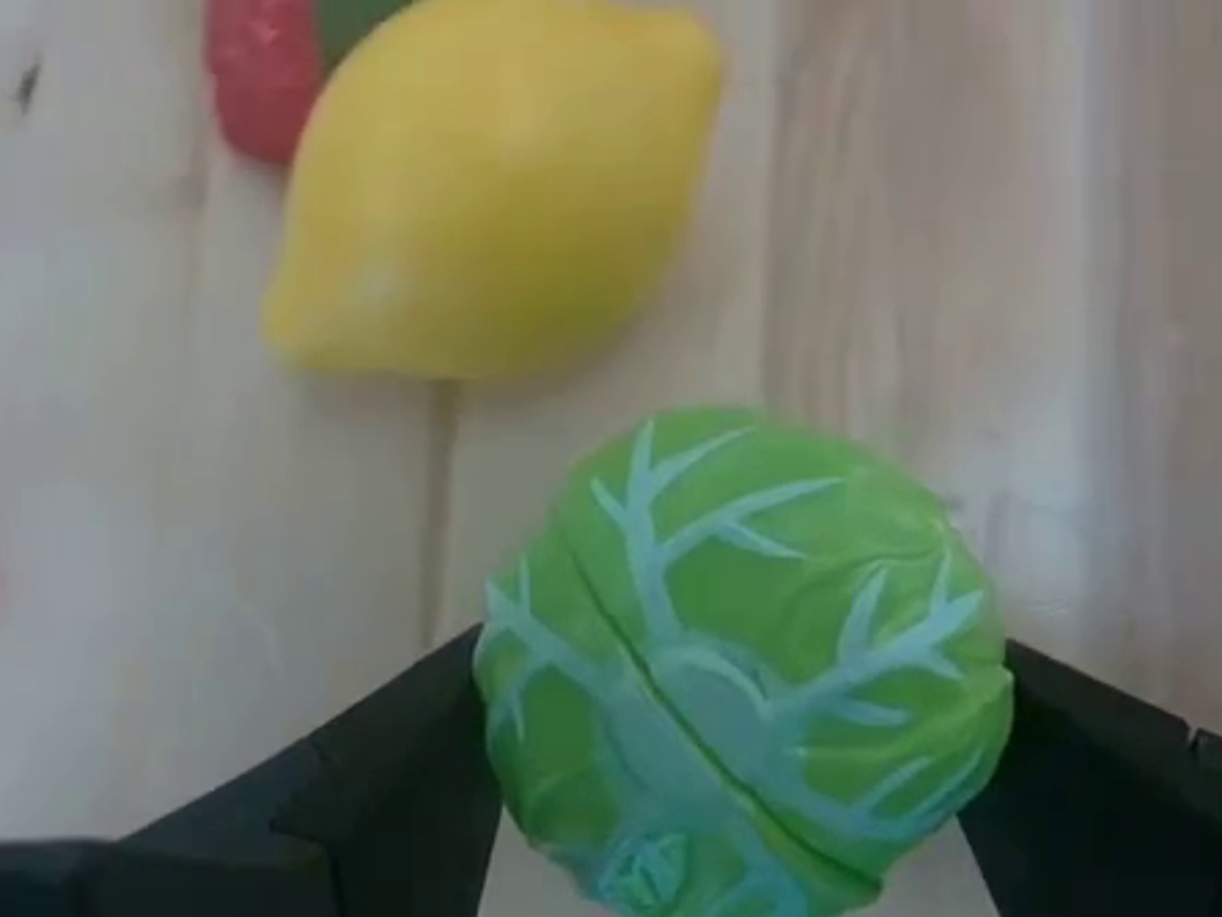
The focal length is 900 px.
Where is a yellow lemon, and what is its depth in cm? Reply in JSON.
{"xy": [487, 188], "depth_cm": 9.4}
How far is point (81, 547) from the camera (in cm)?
13.5
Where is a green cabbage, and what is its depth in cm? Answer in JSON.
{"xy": [745, 685], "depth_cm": 7.4}
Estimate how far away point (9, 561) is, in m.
0.136
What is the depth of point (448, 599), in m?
0.128
